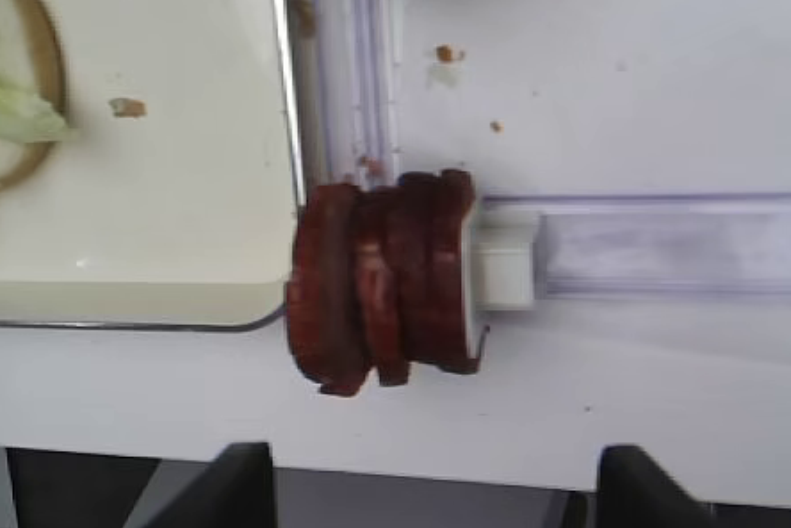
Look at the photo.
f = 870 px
Q1. Tool tip moves 6 cm along its heading. Still short of the meat patties near (389,302) afterwards?
A1. yes

Q2. How far should you strafe to line up with the meat patties near (389,302)?
A2. That's 1.3 cm to the left.

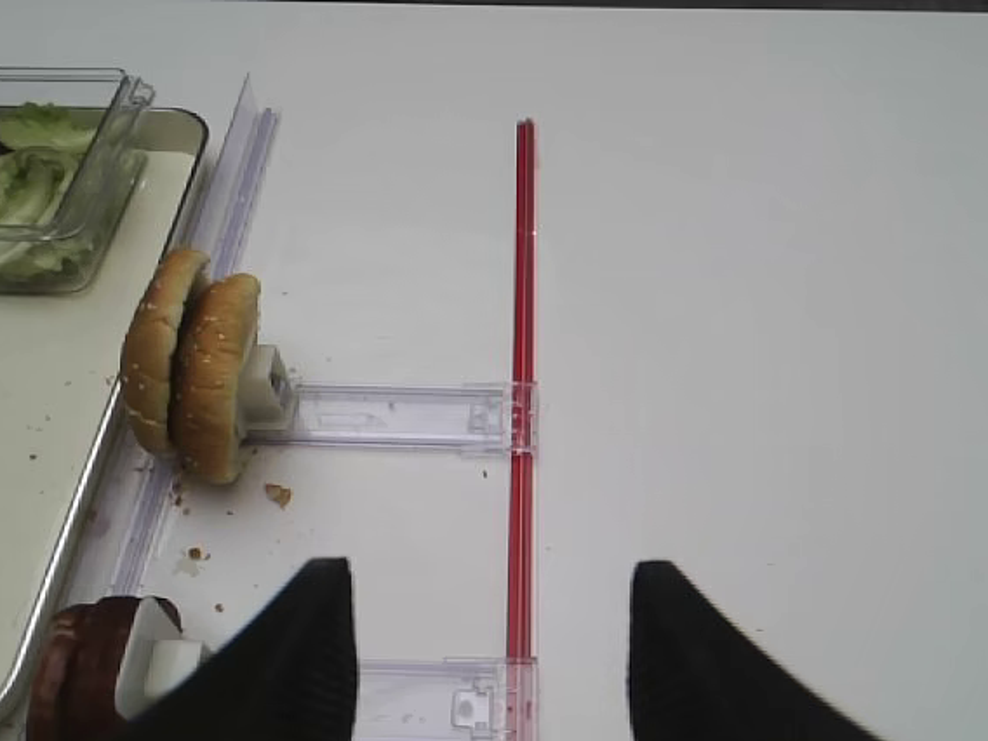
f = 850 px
Q3. Tool tip moves 12 cm along its heading. Still short of the bun tops near (195,366) afterwards?
A3. yes

Q4. How far should you strafe to line up with the bun tops near (195,366)?
A4. That's 11.4 cm to the left.

